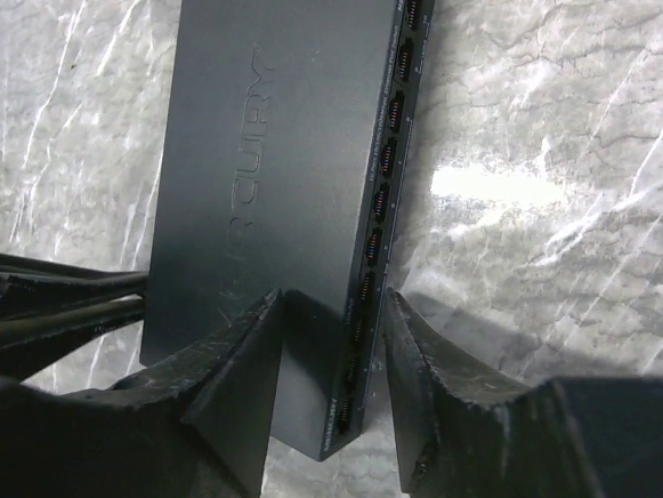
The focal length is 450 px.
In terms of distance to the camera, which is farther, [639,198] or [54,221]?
[54,221]

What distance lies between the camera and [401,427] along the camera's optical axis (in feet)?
0.330

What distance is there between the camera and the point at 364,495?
6.45 inches

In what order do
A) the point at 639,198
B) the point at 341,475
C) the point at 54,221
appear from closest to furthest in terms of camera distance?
the point at 639,198
the point at 341,475
the point at 54,221

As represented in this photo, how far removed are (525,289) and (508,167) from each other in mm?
38

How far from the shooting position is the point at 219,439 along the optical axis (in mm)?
77

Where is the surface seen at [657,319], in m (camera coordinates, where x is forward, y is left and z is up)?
(0.113, -0.086, -0.019)

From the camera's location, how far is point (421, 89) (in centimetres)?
15.1

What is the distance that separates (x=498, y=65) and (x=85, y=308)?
0.573 ft

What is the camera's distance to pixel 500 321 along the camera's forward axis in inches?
5.37

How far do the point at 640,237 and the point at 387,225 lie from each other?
0.073 meters

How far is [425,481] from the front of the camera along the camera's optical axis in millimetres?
64

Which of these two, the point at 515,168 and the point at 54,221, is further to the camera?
the point at 54,221

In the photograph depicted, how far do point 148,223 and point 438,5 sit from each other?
171 millimetres

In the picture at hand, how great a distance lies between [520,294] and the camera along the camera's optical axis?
0.133m

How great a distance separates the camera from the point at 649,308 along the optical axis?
0.375 ft

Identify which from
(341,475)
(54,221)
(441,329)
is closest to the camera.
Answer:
(441,329)

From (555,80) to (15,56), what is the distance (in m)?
0.357

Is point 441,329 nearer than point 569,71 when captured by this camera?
No

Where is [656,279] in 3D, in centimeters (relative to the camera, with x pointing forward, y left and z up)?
(11.3, -8.6, -0.8)

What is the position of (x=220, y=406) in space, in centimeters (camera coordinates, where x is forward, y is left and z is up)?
(7.8, 1.9, -2.7)

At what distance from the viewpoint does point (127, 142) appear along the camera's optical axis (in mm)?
246

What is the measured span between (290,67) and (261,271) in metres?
0.071
